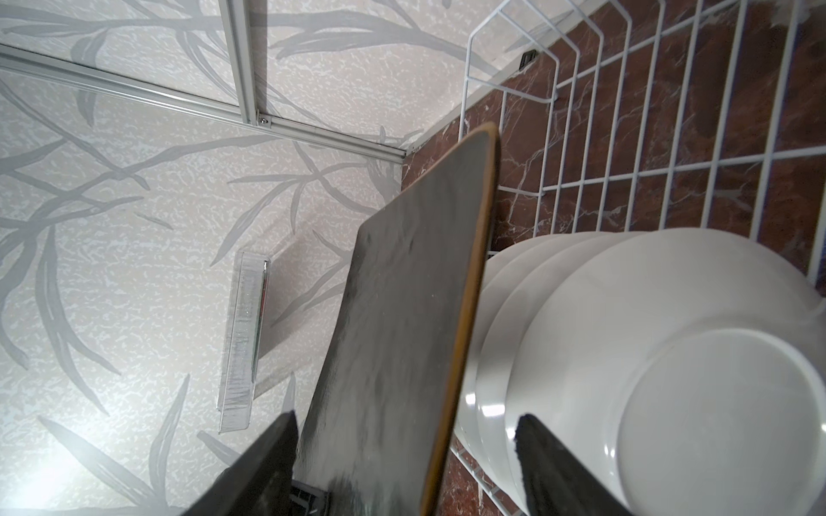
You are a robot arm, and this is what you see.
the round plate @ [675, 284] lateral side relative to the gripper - Right.
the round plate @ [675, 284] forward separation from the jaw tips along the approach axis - 5.9 cm.
